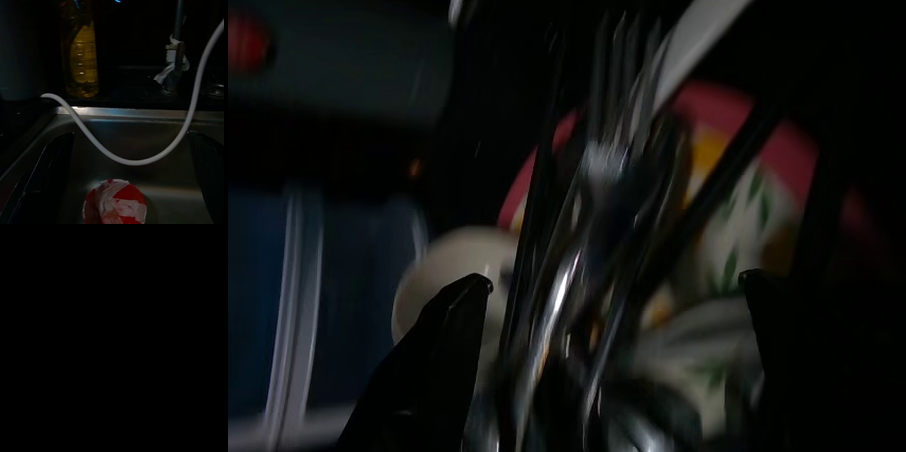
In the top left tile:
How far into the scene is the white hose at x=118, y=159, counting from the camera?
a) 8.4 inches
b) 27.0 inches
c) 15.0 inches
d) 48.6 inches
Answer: c)
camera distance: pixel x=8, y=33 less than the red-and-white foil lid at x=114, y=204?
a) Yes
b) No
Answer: a)
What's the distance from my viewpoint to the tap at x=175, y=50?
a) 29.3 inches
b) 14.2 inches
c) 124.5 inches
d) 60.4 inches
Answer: b)
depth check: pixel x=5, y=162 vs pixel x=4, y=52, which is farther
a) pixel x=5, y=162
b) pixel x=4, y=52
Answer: b)
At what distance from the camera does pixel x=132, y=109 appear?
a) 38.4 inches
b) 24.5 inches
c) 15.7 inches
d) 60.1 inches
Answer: c)
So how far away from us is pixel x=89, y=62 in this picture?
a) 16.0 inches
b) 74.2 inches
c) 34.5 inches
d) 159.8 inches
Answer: a)
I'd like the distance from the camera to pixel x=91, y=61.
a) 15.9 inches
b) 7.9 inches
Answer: a)
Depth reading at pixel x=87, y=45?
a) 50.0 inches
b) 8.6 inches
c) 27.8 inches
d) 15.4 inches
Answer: d)
